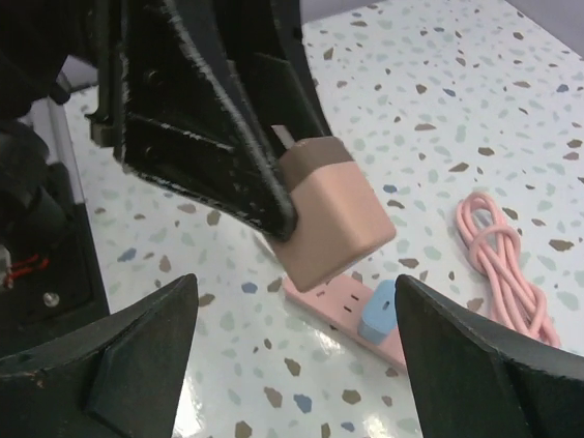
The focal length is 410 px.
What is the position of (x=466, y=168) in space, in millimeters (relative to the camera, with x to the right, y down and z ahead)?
(207, -60, 480)

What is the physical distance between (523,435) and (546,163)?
0.506m

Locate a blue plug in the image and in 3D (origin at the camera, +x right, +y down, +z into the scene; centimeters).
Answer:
[379,311], at (6.8, 7.2, 31.5)

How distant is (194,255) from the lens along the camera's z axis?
0.430 metres

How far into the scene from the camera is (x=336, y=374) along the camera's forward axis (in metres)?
0.357

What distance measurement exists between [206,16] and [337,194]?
0.076 meters

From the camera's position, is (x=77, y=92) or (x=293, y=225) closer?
(x=293, y=225)

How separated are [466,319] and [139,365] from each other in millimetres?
79

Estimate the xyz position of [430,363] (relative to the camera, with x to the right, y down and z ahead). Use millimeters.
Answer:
(37, 39, 106)

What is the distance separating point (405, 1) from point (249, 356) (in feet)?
2.031

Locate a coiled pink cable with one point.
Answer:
(503,261)

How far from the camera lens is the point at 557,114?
0.524 m

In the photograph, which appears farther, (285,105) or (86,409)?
(285,105)

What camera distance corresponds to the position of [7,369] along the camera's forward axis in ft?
0.209

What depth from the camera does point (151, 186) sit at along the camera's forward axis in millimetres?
484

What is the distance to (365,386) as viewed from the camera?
0.350 m

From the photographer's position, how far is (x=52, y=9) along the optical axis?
20.9 centimetres

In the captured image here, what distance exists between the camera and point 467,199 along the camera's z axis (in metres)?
0.418

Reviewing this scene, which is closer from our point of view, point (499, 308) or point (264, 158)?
point (264, 158)

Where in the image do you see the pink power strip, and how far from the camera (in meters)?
(324, 296), 0.369 meters
